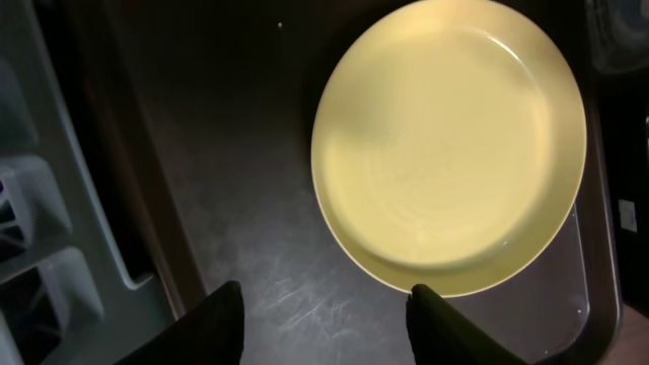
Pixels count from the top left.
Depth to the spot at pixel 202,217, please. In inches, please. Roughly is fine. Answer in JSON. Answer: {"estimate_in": 8}
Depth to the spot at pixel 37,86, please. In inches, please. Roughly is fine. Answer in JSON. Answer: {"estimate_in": 5}
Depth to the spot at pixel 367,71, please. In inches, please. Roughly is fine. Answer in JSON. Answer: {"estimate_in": 8}
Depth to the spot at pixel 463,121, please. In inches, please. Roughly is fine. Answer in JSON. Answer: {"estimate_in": 9}
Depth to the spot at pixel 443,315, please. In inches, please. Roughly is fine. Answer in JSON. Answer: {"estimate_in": 3}
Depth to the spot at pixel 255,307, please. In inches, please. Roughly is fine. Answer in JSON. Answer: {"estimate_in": 8}
